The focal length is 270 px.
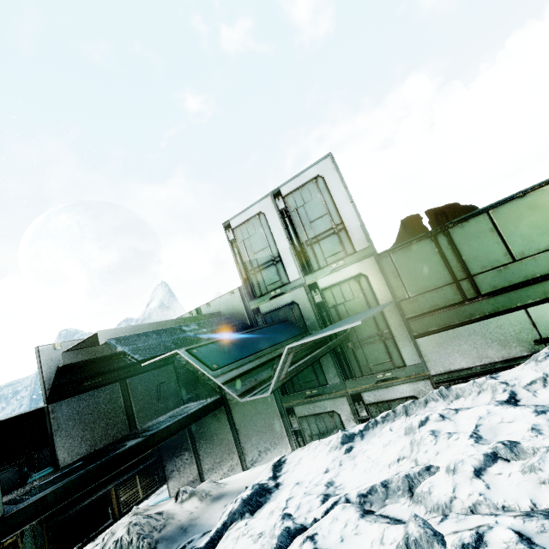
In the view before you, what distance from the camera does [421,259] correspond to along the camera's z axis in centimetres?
540

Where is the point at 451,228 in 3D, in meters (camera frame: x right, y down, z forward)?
(3.33, -0.86, 5.16)

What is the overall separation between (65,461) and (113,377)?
188 cm

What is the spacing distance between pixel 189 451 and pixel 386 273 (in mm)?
8109

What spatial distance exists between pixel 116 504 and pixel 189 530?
13.4ft

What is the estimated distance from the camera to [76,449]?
6.21 meters

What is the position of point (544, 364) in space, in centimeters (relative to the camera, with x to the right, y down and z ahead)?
(397, 132, 404)

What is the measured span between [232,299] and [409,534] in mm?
6224

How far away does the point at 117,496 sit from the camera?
7934 millimetres

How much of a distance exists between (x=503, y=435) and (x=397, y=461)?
4.74ft

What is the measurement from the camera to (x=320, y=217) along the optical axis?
6.64 meters

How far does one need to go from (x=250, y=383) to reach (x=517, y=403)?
367 centimetres

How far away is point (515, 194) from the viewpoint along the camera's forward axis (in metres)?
4.71

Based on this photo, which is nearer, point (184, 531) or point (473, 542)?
point (473, 542)

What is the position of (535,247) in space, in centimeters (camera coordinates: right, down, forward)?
(435, -45, 457)

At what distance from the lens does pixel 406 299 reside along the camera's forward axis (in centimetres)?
553

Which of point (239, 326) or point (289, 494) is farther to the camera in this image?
point (239, 326)

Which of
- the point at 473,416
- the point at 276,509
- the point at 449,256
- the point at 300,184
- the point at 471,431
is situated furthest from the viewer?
the point at 300,184

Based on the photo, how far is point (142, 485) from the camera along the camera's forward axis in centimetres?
858

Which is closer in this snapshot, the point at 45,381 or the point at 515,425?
the point at 515,425

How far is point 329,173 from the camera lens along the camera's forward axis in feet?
21.4

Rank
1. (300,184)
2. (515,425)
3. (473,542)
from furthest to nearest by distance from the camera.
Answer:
(300,184)
(515,425)
(473,542)

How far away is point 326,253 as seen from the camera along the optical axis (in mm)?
6555
